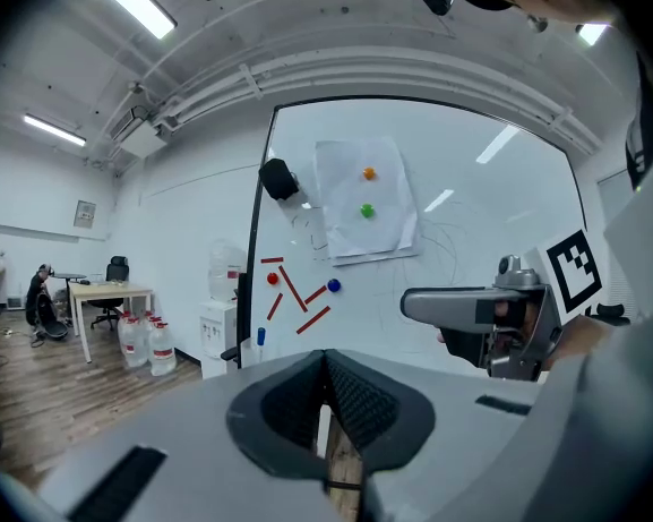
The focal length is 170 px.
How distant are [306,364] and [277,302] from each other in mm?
345

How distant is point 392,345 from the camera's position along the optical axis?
354 millimetres

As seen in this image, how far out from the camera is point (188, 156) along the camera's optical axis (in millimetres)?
1775

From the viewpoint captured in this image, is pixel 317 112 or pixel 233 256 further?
pixel 233 256

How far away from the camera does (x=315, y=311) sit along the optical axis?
39.2cm

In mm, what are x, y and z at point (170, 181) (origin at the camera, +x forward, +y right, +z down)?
(1821, -2243, -1176)

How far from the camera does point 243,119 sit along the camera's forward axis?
1.609m

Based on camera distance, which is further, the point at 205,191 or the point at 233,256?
the point at 205,191

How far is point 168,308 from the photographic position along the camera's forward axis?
1.639m

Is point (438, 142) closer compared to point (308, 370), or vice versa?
point (308, 370)

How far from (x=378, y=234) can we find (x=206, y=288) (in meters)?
1.727

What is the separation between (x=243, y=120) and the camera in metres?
1.608

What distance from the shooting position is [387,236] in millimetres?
374

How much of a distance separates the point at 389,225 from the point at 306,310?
27.8 cm

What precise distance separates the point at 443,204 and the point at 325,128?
1.243 ft

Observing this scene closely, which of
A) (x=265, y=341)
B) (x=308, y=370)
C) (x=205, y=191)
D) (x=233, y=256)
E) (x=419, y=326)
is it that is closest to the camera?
(x=308, y=370)

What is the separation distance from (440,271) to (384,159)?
0.997ft

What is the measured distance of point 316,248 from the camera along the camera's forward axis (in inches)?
15.87

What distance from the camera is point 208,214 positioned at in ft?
5.092

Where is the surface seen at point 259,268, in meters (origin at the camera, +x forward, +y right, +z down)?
(0.426, -0.174, 0.020)

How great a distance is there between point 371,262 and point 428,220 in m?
0.168

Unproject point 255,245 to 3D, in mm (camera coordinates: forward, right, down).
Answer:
(433, -189, -43)

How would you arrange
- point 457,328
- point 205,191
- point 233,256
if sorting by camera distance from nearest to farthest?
point 457,328, point 233,256, point 205,191
